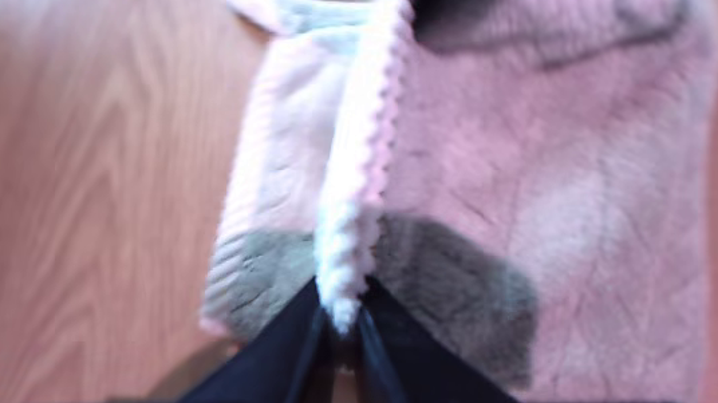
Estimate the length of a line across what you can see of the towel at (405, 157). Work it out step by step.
Real span ≈ 15.7 cm
Endpoints: (237, 150), (704, 170)
Span in the image = √((704 − 237)² + (170 − 150)²) = 467 px
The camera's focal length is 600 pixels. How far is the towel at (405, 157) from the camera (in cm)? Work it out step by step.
Distance = focal length × real span ÷ span in the image = 600 × 15.7 ÷ 467 = 20.2 cm
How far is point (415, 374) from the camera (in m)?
0.087
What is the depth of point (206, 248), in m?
0.237
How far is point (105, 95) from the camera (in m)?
0.281
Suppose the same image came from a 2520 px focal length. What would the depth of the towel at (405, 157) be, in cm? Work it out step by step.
Distance = focal length × real span ÷ span in the image = 2520 × 15.7 ÷ 467 = 84.7 cm
